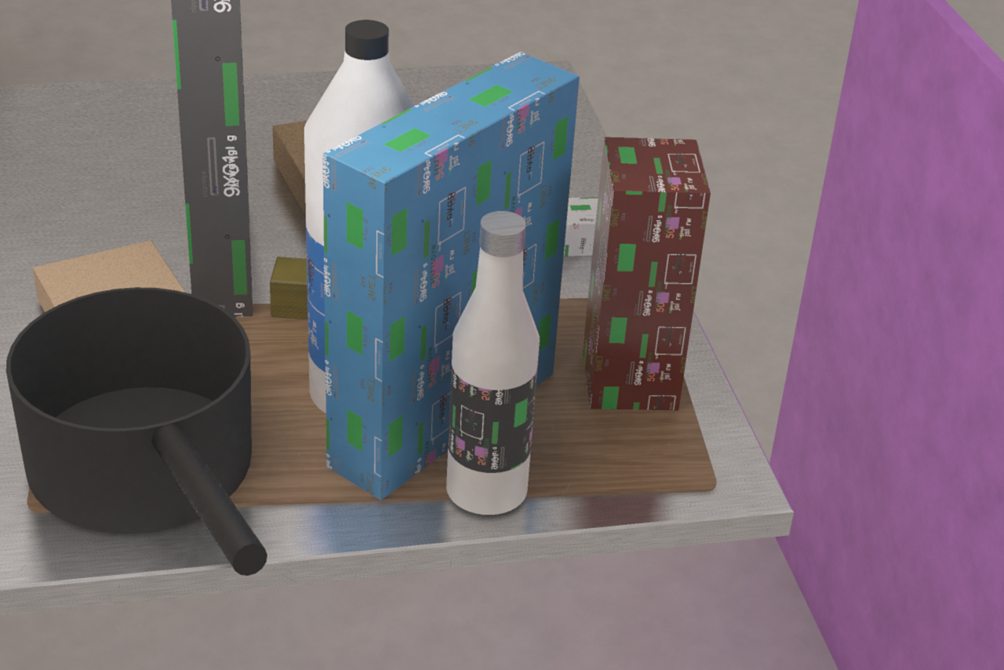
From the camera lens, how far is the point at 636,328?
1.268 meters

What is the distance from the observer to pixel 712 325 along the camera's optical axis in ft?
8.645

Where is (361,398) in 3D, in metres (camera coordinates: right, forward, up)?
(-0.099, 1.173, -0.045)

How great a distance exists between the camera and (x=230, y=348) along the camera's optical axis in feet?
4.074

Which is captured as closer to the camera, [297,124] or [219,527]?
[219,527]

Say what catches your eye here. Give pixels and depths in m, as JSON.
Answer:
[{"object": "cube", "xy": [289, 289], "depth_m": 1.372}, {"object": "bottle", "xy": [493, 377], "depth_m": 1.134}]

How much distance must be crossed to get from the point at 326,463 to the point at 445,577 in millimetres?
939

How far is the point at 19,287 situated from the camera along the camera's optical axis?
1411 mm

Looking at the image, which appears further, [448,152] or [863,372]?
[863,372]

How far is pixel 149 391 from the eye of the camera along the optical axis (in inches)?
51.01

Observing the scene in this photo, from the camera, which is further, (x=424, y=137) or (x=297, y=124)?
(x=297, y=124)

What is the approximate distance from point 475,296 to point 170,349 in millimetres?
285

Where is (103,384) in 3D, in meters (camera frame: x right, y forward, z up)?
(-0.308, 1.286, -0.038)

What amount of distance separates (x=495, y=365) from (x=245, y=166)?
305mm

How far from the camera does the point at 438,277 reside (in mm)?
1150

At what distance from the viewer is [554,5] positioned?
3561 millimetres

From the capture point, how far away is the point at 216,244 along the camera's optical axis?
52.87 inches

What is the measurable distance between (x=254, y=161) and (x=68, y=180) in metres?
0.174
